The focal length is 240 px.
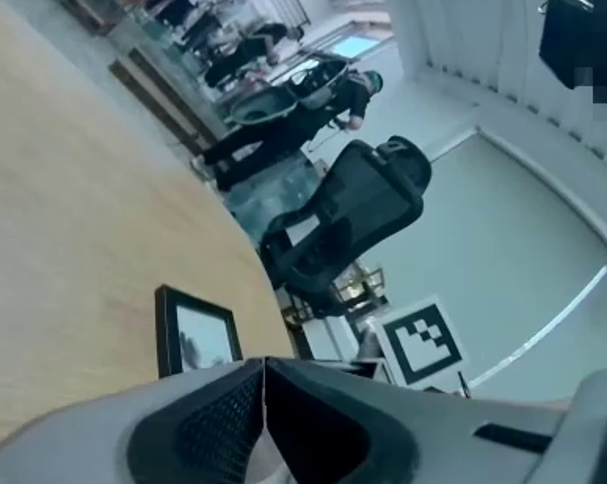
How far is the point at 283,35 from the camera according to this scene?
2.422 metres

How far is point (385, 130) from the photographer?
8.143 feet

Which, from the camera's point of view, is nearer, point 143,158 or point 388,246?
point 143,158

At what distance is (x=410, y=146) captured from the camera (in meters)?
0.904

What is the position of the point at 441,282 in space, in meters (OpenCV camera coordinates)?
(1.068, 0.306, 1.759)

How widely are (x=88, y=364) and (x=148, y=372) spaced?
0.054 m

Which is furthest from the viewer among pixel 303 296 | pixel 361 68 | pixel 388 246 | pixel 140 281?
pixel 361 68

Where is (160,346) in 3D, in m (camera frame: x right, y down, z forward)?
(-0.125, 0.096, 0.177)

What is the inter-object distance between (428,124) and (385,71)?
4.575 ft

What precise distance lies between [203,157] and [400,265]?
1.806 m

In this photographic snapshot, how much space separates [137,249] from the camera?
20.7 cm

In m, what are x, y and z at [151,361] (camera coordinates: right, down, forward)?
(-0.127, 0.105, 0.164)

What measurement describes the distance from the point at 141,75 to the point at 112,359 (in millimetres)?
2163

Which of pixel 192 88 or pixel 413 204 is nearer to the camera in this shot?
pixel 413 204

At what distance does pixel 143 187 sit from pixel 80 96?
15.7cm

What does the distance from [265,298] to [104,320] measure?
1.091ft

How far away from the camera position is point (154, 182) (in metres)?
0.286

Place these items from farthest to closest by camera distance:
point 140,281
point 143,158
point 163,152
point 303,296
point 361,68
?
point 361,68
point 303,296
point 163,152
point 143,158
point 140,281

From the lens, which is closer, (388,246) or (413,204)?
(413,204)

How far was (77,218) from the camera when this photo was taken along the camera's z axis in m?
0.148

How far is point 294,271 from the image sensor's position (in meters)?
1.011

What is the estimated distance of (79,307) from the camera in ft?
0.400

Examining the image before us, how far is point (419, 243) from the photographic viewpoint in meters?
1.968
